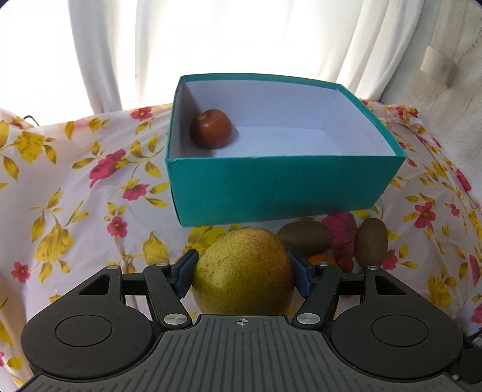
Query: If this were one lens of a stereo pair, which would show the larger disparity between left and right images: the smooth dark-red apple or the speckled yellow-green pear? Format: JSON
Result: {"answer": "the speckled yellow-green pear"}
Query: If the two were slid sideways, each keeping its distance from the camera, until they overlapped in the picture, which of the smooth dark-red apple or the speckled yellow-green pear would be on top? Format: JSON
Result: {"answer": "the speckled yellow-green pear"}
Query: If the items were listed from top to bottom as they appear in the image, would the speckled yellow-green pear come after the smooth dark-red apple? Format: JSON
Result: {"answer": "yes"}
